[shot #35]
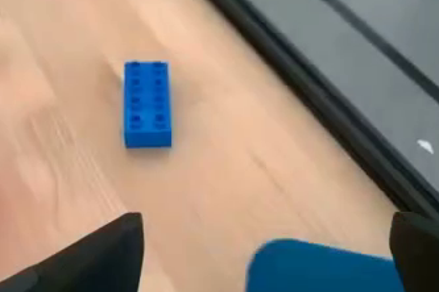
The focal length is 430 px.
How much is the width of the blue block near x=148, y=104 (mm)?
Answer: About 31 mm.
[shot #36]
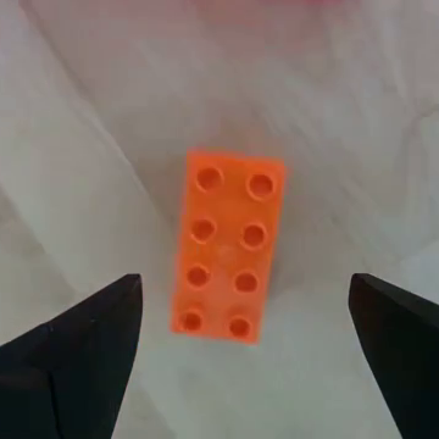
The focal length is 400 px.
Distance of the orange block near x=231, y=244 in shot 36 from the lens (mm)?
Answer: Depth: 129 mm.
